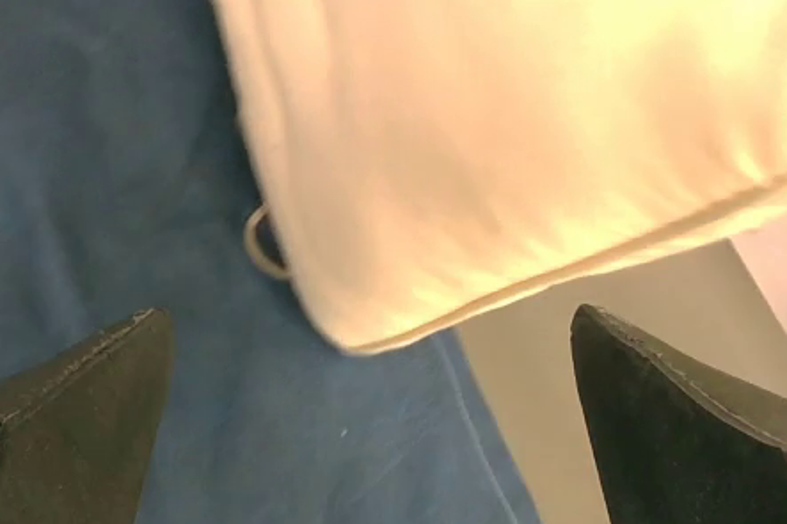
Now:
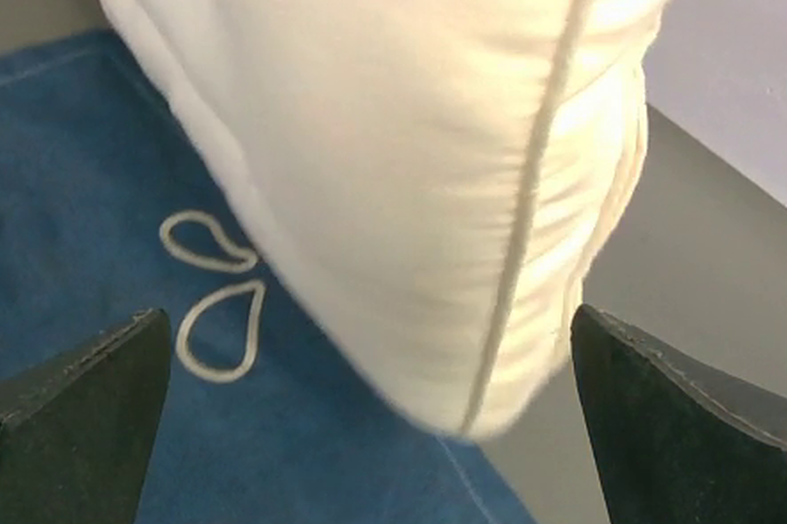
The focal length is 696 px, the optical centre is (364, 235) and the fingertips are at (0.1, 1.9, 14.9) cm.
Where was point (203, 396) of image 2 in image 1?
[264, 292]
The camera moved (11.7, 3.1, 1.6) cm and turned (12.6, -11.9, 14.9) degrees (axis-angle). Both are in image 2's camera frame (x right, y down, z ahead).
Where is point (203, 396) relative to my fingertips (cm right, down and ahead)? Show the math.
Same point in image 1: (264, 292)
Lens distortion: small
With the camera's turn undone = (264, 292) rotated by (-12.6, 11.9, -14.9) degrees = (446, 456)
Shift in x = 446 - 203 = 243 px
Pixels from centre = 446 - 364 = 82 px
Depth = (focal length · move right - pixels from centre · move ahead) / shift = (696 · 11.7 - 82 · 1.6) / 243 = (8143.2 - 131.2) / 243 = 8012 / 243 = 33.0 cm
Right of the camera = (x - centre x) · depth / focal length = (203 - 364) · 33.0 / 696 = -7.6 cm
Down from the camera = (y - centre y) · depth / focal length = (396 - 235) · 33.0 / 696 = 7.6 cm
Offset = (right, down, depth) - fingertips = (-7.6, 7.6, 33.0) - (0.1, 1.9, 14.9) = (-7.7, 5.7, 18.1) cm
Is that point where the fingertips would close? no
